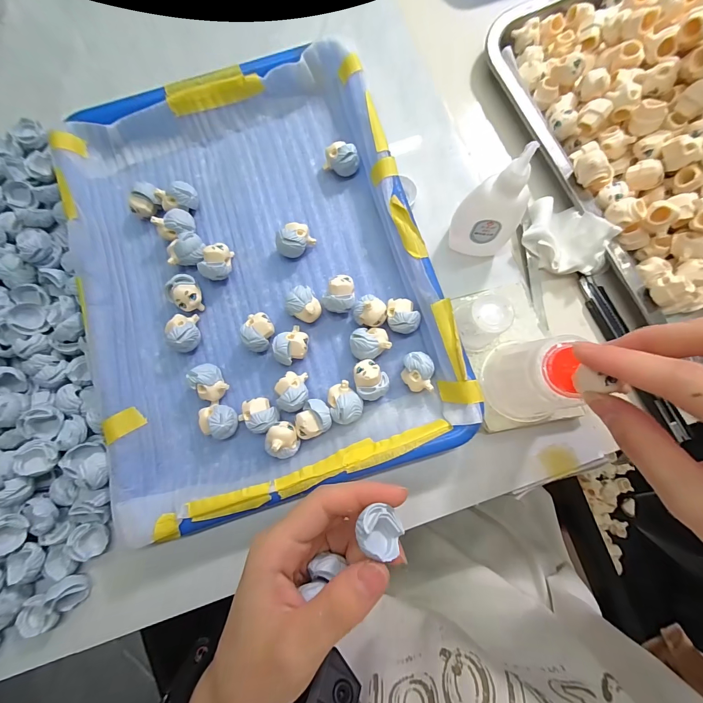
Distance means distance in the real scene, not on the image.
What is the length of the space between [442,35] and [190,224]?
0.941ft

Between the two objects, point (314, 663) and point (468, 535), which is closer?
point (314, 663)

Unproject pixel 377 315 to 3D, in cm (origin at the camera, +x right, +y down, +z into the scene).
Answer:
(1.9, -2.5, 23.6)

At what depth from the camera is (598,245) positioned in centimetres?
24.2

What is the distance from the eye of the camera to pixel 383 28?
0.306m

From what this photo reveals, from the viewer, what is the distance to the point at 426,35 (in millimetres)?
304

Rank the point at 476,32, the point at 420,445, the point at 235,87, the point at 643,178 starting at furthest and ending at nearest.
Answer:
the point at 476,32
the point at 235,87
the point at 643,178
the point at 420,445

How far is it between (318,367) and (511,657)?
0.243 metres

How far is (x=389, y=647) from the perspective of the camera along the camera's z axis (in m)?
0.238

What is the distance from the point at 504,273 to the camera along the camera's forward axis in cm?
26.7

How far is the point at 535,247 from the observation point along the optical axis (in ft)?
0.848

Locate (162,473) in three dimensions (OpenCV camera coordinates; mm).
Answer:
(-133, 85, 233)

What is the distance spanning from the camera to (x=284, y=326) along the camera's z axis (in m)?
0.257

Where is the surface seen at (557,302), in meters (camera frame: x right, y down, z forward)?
(0.166, -0.039, 0.268)

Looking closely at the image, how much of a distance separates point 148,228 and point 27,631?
0.298 metres

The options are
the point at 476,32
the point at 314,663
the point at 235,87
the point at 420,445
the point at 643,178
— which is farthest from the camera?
the point at 476,32

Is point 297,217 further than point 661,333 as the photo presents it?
Yes

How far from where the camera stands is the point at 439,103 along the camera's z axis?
0.293 metres

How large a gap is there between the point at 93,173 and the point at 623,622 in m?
0.692

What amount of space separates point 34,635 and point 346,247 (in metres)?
0.346

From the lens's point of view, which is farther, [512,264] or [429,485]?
[512,264]

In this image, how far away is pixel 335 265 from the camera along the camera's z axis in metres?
0.266

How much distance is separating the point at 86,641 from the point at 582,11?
2.029 feet
